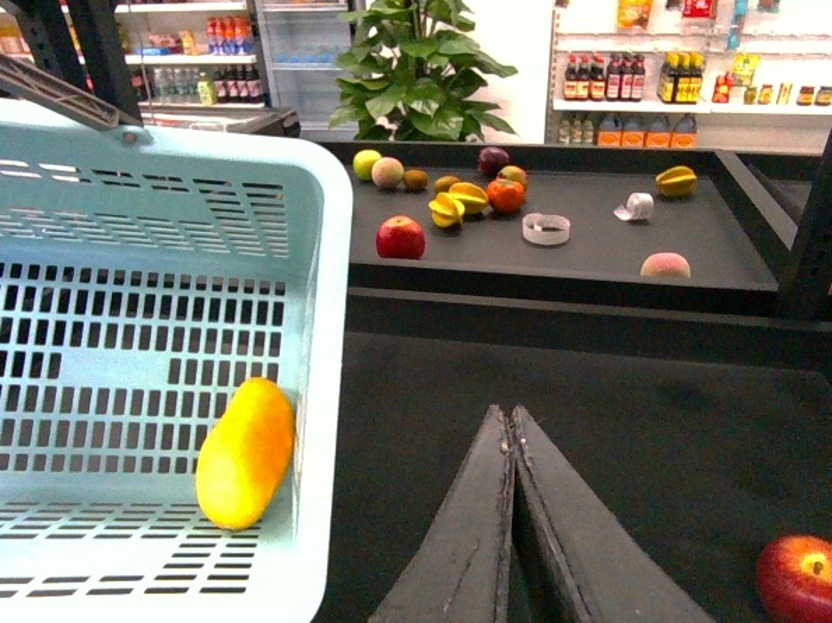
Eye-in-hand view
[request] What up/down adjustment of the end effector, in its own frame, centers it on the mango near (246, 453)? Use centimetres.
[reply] 22.7 down
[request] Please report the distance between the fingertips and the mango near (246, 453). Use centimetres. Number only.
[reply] 34.5
